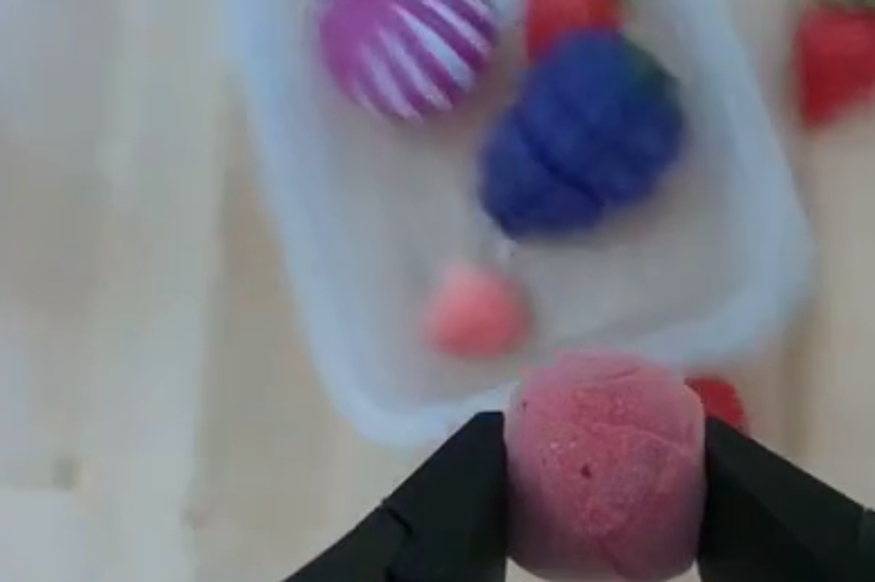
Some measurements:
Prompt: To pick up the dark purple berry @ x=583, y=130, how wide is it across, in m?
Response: 0.061

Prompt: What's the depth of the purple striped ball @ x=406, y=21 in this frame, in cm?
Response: 19.9

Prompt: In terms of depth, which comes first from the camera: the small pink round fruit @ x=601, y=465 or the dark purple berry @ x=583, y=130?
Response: small pink round fruit

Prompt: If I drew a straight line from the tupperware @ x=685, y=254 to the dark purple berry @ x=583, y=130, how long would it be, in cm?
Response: 5.6

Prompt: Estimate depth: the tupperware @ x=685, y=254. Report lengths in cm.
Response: 22.4

